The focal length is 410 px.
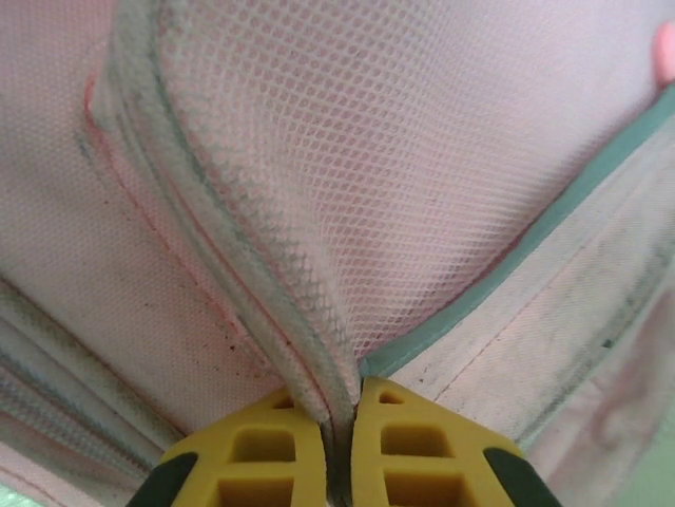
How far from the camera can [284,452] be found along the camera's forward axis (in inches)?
2.85

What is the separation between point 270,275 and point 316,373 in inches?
0.82

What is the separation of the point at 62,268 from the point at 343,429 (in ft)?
0.223

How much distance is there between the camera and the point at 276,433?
0.072m

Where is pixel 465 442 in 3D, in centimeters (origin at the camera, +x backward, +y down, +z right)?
(-6.5, 3.1, 2.1)

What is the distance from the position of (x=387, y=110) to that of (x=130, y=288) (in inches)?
2.61

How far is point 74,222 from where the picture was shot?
0.085m

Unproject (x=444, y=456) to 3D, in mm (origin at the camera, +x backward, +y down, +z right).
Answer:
(-65, 33, 18)

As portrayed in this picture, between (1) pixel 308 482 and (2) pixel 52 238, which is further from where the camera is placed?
(2) pixel 52 238

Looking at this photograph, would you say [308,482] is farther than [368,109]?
No

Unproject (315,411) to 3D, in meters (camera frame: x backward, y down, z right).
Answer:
(-0.074, 0.029, -0.003)

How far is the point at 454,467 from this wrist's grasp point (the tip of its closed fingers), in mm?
38

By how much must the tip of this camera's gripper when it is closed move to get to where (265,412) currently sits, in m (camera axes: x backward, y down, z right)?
(0.017, -0.004, -0.013)

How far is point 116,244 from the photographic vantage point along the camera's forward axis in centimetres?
8.6

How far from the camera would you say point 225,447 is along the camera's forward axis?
0.066 metres

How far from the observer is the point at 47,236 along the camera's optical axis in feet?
0.280

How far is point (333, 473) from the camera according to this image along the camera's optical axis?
0.077 m

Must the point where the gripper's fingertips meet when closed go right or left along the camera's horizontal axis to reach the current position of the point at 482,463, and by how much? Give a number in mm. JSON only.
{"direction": "right", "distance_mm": 21}

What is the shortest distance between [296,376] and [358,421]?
14 millimetres

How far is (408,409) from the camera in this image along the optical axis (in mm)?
76

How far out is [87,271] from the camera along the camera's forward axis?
0.289ft

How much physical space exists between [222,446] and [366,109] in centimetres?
6.5
